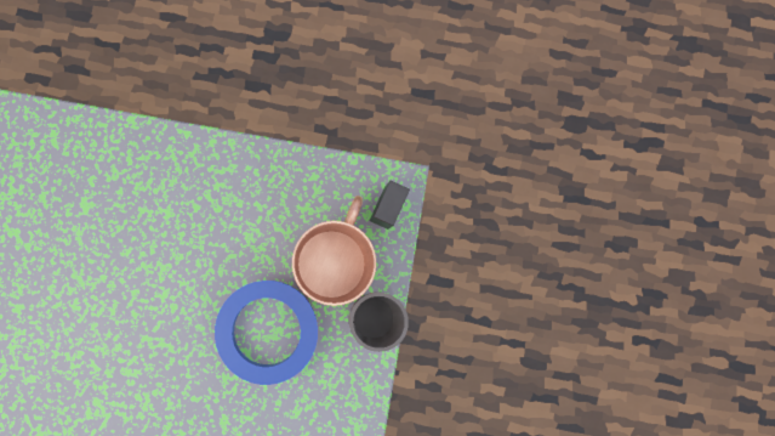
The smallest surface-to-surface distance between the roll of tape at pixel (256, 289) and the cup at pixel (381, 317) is 3.5 centimetres.
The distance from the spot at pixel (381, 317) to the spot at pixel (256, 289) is 14.6 centimetres.
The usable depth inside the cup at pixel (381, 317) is 6.7 centimetres.
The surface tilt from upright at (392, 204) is 90°.
